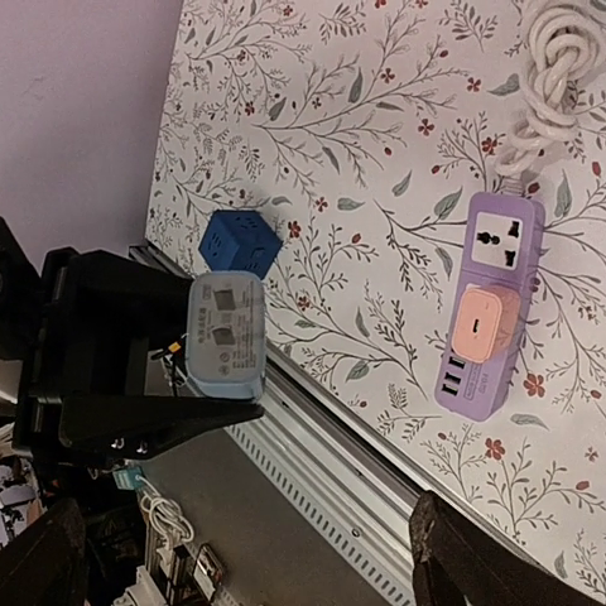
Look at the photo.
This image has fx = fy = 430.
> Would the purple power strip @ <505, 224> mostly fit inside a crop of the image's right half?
yes
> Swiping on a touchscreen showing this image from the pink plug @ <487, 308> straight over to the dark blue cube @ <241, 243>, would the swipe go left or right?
left
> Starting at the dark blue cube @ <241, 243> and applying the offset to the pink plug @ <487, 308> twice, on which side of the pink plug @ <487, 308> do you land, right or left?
right
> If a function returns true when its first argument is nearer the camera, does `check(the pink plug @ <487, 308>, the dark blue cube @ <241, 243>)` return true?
yes
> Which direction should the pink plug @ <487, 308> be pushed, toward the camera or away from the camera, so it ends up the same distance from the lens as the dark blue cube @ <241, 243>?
away from the camera
